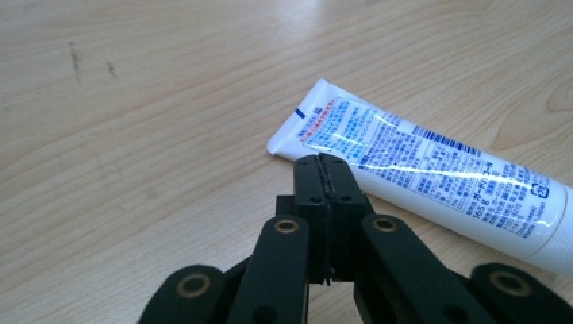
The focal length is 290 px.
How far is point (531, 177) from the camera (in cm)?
13.2
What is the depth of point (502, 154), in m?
0.174
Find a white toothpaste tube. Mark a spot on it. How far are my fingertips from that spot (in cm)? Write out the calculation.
Where the fingertips would meet: at (311, 181), depth: about 11.4 cm
White toothpaste tube: at (488, 199), depth: about 13.0 cm
Forward = object depth - fingertip depth = 13.0 - 11.4 = 1.6 cm
Right of the fingertips: about 8.0 cm
Down from the fingertips: about 0.9 cm
Straight-line distance = sqrt(forward^2 + right^2 + down^2) = sqrt(1.6^2 + 8.0^2 + 0.9^2) = 8.2 cm
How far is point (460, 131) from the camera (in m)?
0.181
